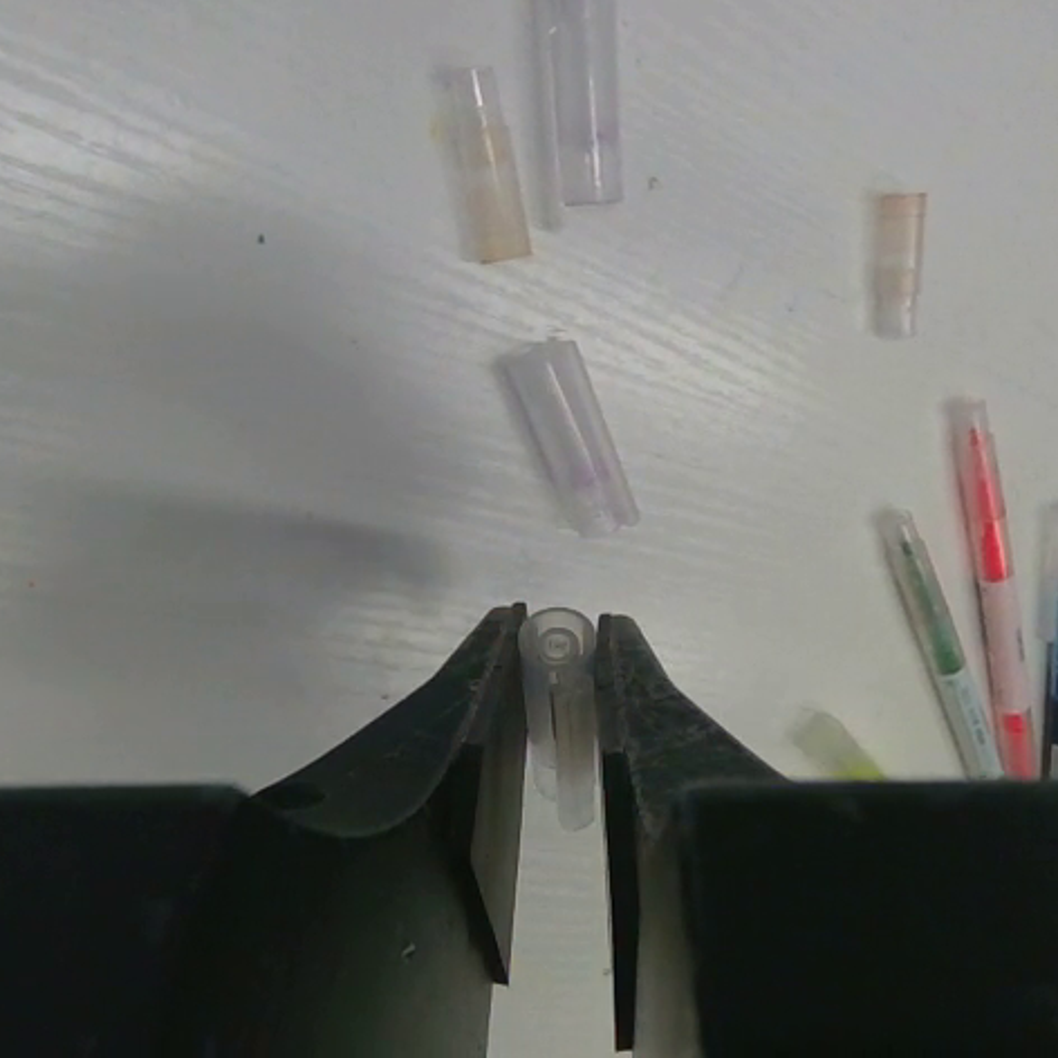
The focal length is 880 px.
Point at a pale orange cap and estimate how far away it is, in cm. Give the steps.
Position in the image: (485, 166)
Endpoints: (456, 169), (513, 159)
Size in pixels = sqrt((513 - 456)**2 + (169 - 159)**2) = 58 px
True size ~ 1.1 cm
Depth = focal length * true size / size in pixels = 880 * 1.1 / 58 = 16.7 cm
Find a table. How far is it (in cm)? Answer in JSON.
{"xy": [146, 319], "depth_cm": 14.4}
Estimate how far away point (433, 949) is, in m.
0.067
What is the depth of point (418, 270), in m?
0.161
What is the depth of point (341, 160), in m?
0.150
